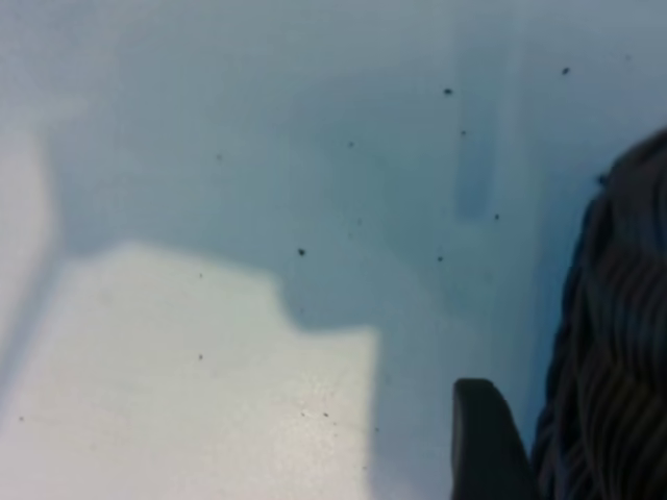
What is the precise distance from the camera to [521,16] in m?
0.158

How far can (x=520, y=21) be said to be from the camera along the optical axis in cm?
15.8

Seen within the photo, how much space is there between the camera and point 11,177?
0.160 metres

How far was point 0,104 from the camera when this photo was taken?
0.156m

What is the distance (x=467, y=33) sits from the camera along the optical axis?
158mm

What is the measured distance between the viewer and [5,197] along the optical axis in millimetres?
161

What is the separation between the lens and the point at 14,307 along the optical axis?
164mm

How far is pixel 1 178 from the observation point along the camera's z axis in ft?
0.524

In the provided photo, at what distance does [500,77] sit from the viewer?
0.160m
